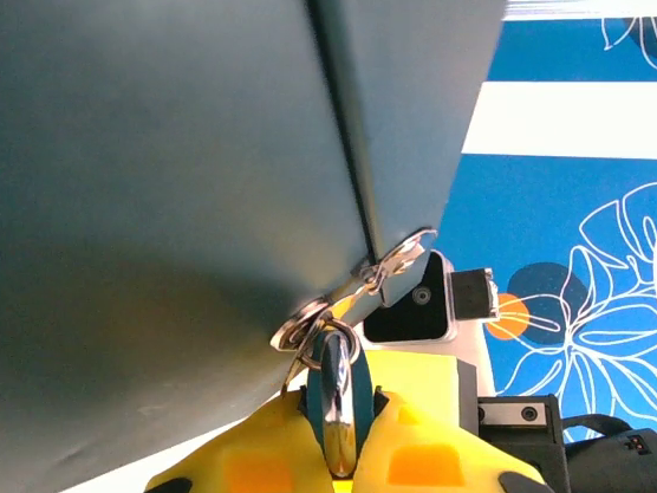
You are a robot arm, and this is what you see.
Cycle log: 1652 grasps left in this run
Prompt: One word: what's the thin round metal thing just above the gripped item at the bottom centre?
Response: ring

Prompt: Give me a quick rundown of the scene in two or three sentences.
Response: Yellow gripper fingers are holding a small teal and chrome item with silver metal pieces on a ring. A big dark grey surface with a groove fills the left and upper part of the view. On the right there's a blue and white surface with flower drawings, plus a black and silver device near the middle.

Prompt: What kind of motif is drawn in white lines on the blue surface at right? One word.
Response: floral

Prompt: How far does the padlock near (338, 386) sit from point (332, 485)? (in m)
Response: 0.018

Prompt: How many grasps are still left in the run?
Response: 1652 grasps

